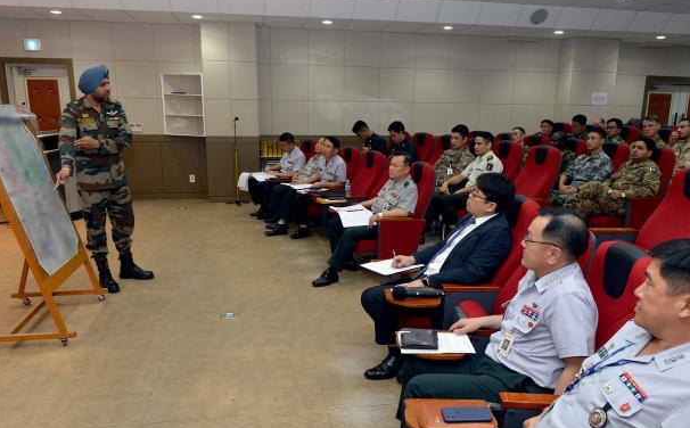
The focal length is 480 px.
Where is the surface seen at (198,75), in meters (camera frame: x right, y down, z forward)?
(-2.24, -2.12, 7.38)

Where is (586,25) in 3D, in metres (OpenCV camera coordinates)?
(3.73, -2.91, 7.39)

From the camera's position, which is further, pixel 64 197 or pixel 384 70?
pixel 384 70

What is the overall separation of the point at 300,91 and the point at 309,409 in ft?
20.5

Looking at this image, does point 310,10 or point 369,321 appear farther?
point 310,10

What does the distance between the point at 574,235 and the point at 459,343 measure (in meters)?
0.60

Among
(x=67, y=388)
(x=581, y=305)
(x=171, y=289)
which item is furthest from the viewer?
(x=171, y=289)

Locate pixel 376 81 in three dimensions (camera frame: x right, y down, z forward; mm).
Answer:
(524, -2218, 8038)

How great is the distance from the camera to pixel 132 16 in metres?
6.69

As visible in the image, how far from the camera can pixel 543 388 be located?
5.55ft

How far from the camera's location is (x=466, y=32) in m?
7.85

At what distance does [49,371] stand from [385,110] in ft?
21.3

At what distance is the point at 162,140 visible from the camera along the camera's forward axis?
7.58 meters

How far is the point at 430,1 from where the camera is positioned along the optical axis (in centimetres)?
685

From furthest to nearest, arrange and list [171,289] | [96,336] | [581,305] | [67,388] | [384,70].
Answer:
[384,70], [171,289], [96,336], [67,388], [581,305]

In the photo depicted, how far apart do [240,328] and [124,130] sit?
5.89ft

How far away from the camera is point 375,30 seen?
775 cm

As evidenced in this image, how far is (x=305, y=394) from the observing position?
2.49 m

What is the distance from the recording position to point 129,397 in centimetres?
246

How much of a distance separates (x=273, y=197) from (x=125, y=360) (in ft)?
10.5

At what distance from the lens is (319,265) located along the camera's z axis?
4.48 meters

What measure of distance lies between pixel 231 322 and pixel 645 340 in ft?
8.60
